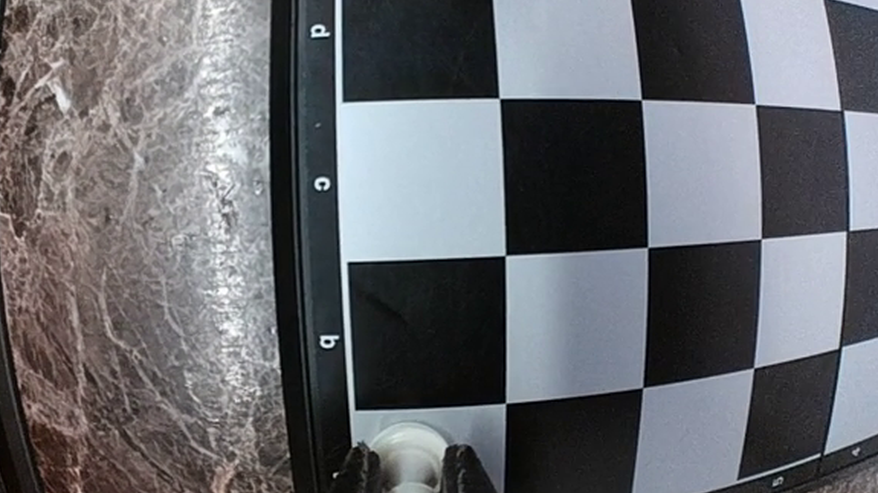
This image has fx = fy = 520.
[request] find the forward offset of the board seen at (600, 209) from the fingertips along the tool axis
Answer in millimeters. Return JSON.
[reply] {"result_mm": 30}
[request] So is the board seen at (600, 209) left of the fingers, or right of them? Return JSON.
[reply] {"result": "right"}
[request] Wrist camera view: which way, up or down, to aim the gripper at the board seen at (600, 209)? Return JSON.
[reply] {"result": "up"}
